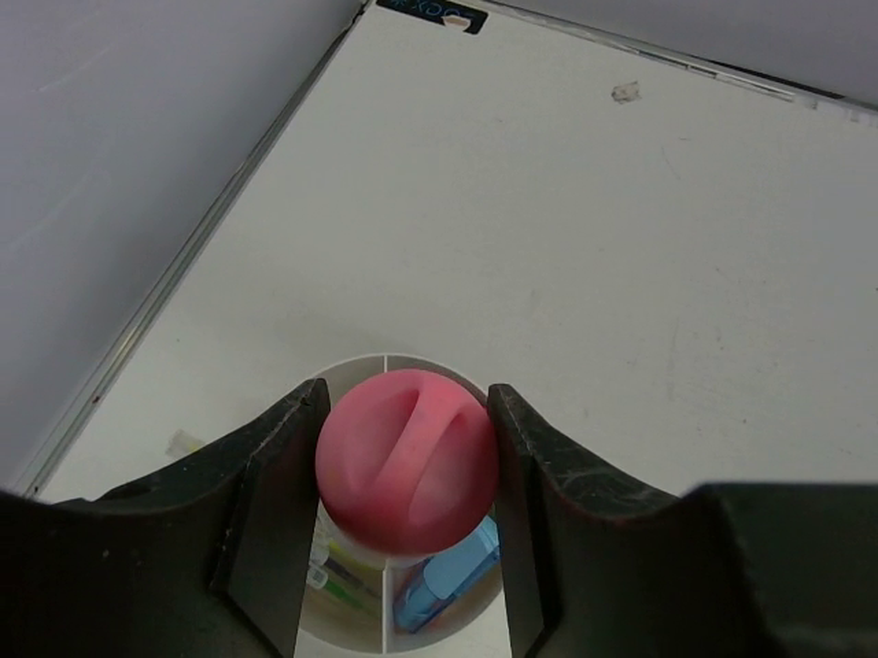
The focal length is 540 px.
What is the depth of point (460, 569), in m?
0.261
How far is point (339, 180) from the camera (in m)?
0.455
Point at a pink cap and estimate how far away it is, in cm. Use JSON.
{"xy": [406, 446], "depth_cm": 11.6}
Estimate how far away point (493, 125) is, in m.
0.477
